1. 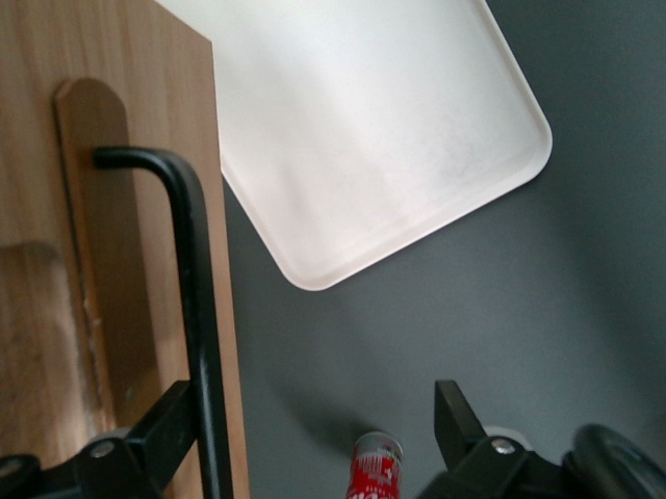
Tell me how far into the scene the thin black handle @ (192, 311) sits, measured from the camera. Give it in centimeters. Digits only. 12.8
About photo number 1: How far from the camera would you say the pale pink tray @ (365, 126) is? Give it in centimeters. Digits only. 36.0
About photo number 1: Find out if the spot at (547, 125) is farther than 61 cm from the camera nope
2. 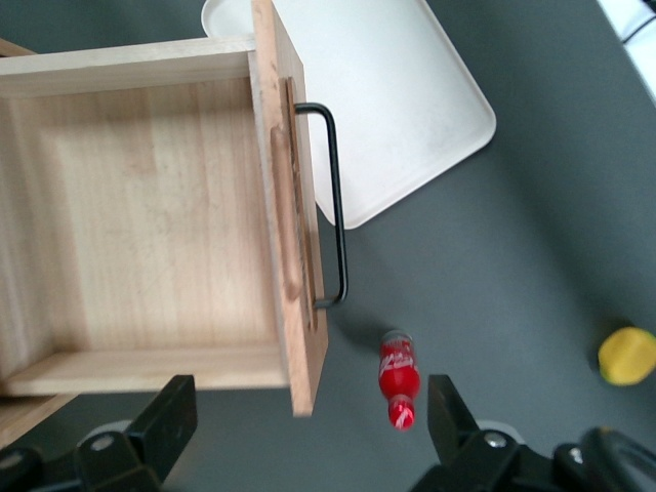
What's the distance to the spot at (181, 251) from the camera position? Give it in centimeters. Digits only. 39.5
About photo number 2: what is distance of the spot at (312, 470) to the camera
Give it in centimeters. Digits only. 65.6
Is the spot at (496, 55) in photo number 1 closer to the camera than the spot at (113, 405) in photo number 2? yep
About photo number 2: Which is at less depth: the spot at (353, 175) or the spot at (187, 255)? spot at (187, 255)
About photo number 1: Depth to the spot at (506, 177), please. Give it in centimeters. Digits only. 35.0
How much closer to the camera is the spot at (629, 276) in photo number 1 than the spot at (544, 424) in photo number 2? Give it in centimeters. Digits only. 24.1
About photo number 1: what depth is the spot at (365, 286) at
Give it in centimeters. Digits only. 39.3
